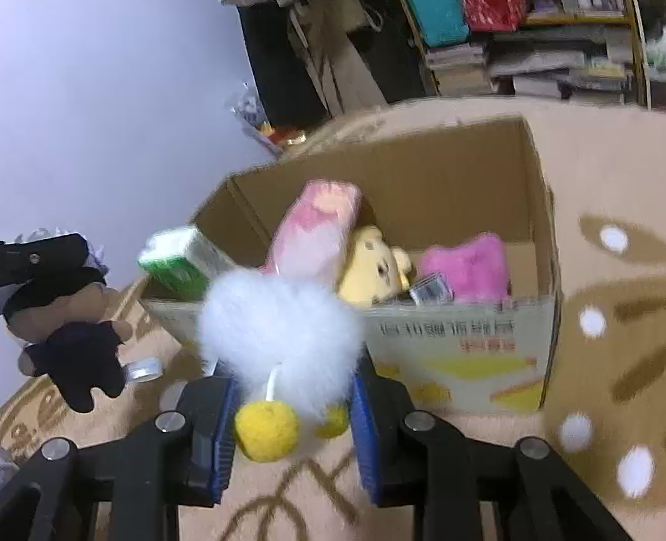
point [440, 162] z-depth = 24.9 centimeters
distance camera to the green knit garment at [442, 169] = not in view
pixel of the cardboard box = [458, 354]
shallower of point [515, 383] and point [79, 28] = point [515, 383]
